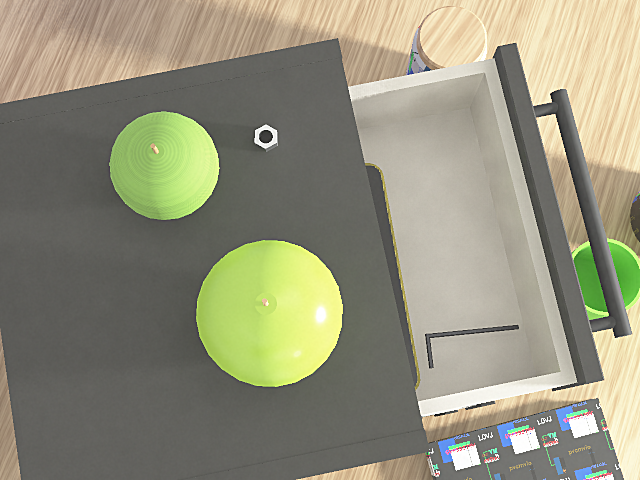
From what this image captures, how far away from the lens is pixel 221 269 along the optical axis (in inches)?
19.54

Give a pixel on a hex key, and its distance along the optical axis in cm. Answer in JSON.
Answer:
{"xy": [461, 333], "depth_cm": 64.0}

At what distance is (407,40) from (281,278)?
589mm

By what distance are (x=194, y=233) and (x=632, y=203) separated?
56.5cm

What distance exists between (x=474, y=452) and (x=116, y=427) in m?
0.460

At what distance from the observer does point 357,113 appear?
638 mm

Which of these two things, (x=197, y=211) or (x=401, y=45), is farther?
(x=401, y=45)

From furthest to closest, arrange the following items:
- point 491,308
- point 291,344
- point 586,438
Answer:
1. point 586,438
2. point 491,308
3. point 291,344

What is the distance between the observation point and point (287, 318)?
48.0 cm

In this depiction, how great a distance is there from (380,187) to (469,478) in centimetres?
37.0

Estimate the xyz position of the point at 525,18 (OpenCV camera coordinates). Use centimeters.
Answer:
(21.6, -23.2, 102.1)

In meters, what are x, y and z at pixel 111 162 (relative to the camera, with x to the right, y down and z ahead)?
(-0.113, -0.042, 0.527)

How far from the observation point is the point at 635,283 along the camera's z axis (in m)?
0.886

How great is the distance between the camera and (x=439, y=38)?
865 mm

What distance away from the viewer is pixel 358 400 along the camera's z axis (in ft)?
1.773

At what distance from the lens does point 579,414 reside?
91.4 cm

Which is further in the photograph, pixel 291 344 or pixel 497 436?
pixel 497 436

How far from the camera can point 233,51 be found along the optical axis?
1015 millimetres
